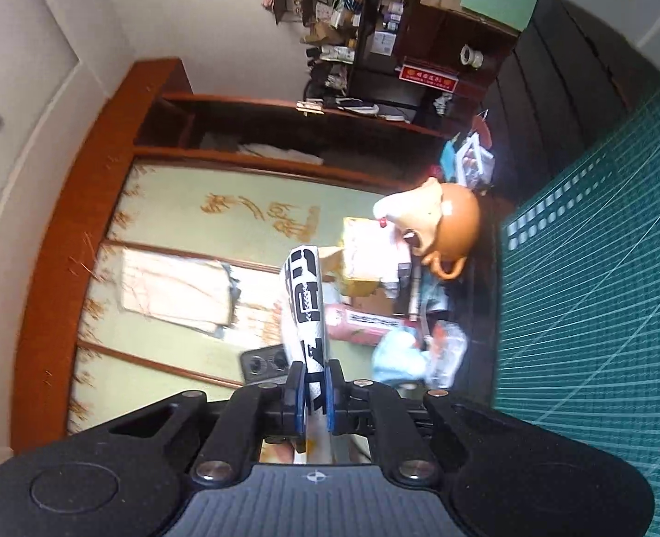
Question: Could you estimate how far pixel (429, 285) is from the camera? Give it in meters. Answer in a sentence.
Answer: Looking through the camera, pixel (429, 285) is about 0.519 meters away.

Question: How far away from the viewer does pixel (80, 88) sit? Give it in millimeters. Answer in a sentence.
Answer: The camera sees pixel (80, 88) at a depth of 1669 millimeters.

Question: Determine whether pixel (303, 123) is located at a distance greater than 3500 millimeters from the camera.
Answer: Nope.

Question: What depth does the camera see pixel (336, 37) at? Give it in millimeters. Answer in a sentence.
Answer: Seen from the camera, pixel (336, 37) lies at a depth of 1698 millimeters.

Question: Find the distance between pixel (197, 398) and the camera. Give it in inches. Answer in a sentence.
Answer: From where the picture was taken, pixel (197, 398) is about 3.1 inches away.

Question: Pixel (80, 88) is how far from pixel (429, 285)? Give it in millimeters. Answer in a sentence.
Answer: A string stretched from pixel (429, 285) to pixel (80, 88) would measure 2551 millimeters.

